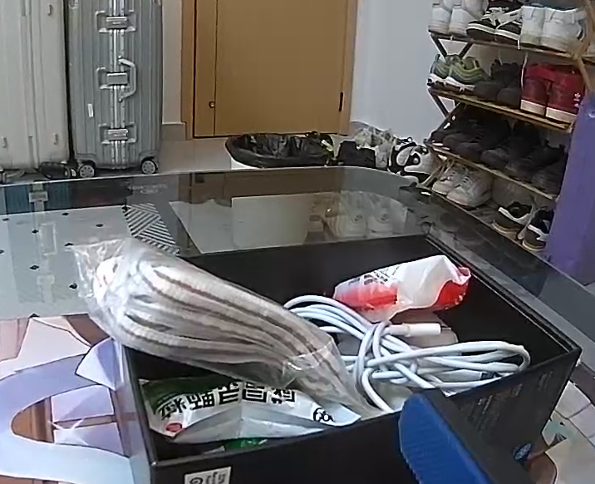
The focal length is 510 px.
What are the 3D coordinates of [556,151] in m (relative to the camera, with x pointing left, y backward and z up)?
(-0.879, -1.536, 0.291)

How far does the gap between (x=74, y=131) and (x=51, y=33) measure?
389 millimetres

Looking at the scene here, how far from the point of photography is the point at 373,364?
8.27 inches

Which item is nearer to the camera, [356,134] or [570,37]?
[570,37]

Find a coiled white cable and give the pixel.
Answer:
(424, 358)

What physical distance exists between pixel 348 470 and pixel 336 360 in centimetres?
4.2

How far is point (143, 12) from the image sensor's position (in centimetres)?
164.2

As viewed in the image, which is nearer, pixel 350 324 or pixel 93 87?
pixel 350 324

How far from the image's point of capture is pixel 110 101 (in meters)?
1.725

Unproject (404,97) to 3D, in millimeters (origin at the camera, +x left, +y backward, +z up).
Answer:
(-544, -2413, 696)

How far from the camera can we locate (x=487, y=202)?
6.160 ft

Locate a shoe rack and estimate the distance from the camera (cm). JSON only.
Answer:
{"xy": [514, 82], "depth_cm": 157.8}

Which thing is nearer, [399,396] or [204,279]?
[204,279]

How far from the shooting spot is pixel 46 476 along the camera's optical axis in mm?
182

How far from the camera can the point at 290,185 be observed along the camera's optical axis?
23.61 inches

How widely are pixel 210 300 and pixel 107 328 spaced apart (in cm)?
3.2

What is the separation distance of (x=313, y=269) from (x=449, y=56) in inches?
72.73

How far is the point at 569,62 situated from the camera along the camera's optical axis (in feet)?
4.394

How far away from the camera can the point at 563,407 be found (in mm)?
269
